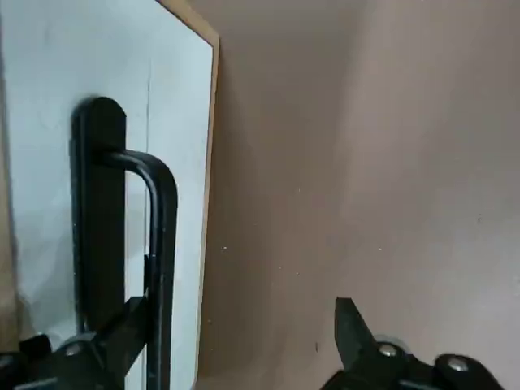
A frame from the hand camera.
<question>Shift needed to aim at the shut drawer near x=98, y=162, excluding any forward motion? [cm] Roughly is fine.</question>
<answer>Translate 6 cm left and 7 cm up.</answer>
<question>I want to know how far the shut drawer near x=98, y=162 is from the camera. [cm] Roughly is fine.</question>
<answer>Approximately 13 cm.</answer>
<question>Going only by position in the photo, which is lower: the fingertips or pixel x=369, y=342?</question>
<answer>Pixel x=369, y=342 is lower in the photo.</answer>
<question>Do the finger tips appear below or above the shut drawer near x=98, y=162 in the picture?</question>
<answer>The finger tips appear below the shut drawer near x=98, y=162 in the picture.</answer>
